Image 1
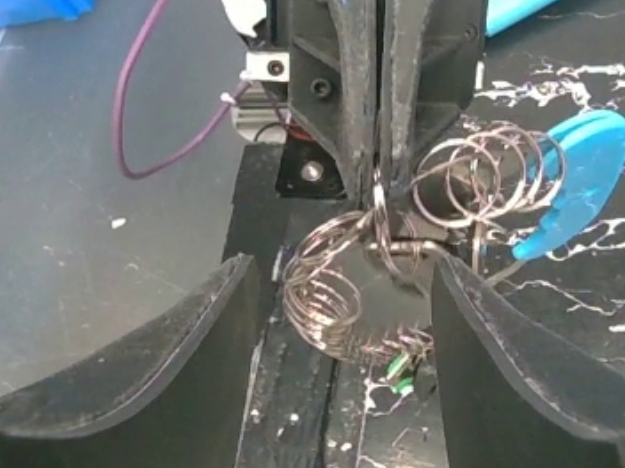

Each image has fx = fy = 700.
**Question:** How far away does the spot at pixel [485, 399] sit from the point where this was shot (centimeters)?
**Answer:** 9.4 centimeters

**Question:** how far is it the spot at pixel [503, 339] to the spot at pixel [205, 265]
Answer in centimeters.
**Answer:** 55.4 centimeters

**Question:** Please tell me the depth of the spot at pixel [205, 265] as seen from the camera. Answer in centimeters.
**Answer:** 63.7 centimeters

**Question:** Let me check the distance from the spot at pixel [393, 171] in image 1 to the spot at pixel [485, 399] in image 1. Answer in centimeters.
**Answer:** 7.5 centimeters

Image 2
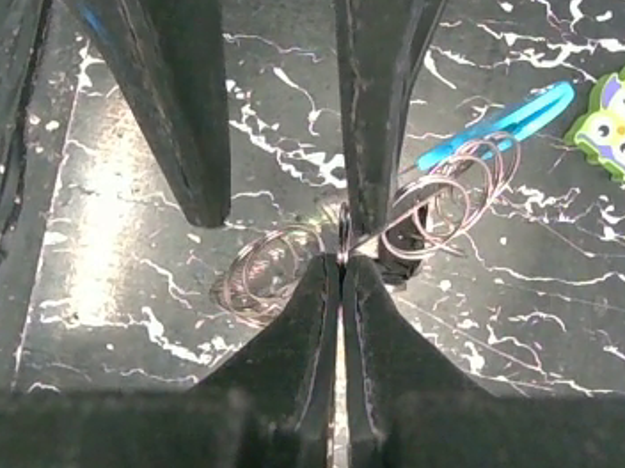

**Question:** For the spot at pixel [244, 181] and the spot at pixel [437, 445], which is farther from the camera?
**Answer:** the spot at pixel [244, 181]

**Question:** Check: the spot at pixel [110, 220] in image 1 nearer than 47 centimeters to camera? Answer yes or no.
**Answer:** no

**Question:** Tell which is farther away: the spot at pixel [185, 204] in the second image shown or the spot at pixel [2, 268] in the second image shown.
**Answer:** the spot at pixel [2, 268] in the second image shown

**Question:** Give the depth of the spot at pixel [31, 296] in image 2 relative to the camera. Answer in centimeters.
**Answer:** 45.2 centimeters

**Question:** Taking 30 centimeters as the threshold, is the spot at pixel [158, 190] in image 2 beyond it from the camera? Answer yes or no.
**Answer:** yes

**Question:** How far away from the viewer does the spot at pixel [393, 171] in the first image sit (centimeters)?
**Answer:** 15.9 centimeters

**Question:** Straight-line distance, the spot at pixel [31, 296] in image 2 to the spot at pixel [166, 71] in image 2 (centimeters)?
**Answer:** 38.2 centimeters

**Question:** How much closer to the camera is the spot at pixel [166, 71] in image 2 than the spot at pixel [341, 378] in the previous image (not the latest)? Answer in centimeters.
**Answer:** 45.0 centimeters

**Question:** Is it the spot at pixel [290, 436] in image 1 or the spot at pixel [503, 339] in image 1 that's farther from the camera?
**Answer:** the spot at pixel [290, 436] in image 1

